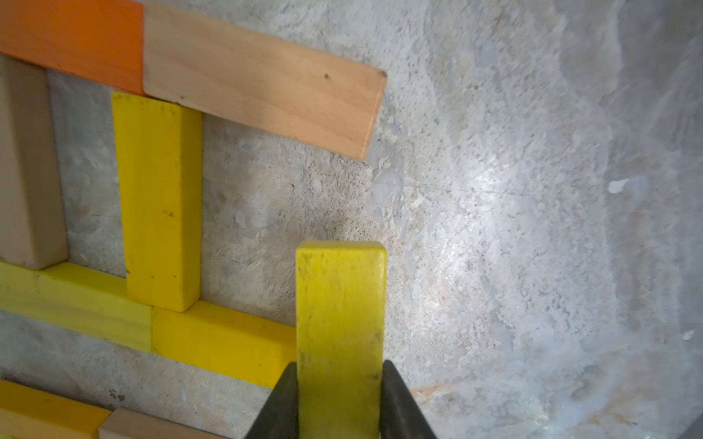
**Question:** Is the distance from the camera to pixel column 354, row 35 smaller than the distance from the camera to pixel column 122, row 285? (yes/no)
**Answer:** yes

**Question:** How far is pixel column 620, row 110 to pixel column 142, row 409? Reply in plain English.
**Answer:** distance from pixel column 620, row 110 to pixel column 142, row 409 is roughly 29.0cm

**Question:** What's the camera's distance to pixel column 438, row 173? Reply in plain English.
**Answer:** The camera sees pixel column 438, row 173 at a depth of 10.5cm.

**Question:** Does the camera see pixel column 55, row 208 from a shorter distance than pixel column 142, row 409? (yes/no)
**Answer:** yes

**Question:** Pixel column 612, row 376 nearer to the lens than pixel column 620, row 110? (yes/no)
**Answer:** no

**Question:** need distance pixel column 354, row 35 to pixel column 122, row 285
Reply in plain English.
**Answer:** distance from pixel column 354, row 35 to pixel column 122, row 285 is roughly 15.6cm

